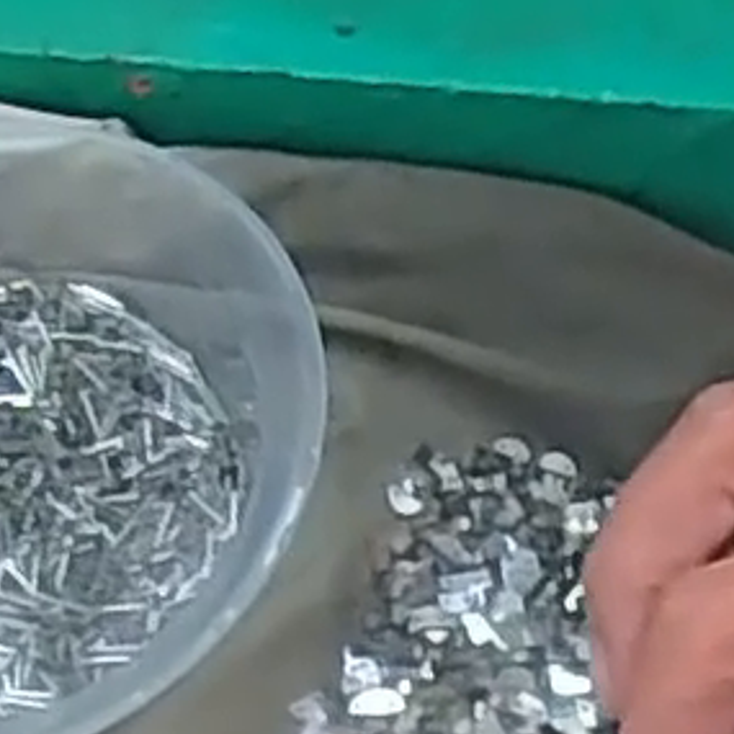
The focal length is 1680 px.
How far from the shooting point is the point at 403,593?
28.6 cm

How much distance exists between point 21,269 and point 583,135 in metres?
0.109

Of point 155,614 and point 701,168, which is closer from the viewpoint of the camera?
point 155,614

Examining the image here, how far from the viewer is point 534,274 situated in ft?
1.007

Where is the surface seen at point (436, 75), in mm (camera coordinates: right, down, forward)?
(12, -53, 314)

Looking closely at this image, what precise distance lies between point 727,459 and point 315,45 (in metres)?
0.120

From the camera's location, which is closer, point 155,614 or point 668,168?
point 155,614

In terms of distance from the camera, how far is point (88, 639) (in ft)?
0.900

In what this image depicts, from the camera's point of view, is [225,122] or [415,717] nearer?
[415,717]

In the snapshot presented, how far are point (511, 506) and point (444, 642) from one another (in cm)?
2.9

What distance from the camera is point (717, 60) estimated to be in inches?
12.33

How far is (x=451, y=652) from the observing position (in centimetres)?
27.8

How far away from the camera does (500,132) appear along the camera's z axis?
0.319m

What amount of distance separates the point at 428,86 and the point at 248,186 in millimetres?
38

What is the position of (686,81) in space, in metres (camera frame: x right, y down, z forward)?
(0.057, -0.051, 0.310)

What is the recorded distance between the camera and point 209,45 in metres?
0.324

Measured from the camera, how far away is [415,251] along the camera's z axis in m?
0.311

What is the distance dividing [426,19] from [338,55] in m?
0.019

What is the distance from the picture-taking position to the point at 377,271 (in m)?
0.314

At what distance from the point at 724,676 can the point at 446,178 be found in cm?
11.8

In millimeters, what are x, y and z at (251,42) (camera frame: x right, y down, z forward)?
(-22, -61, 321)
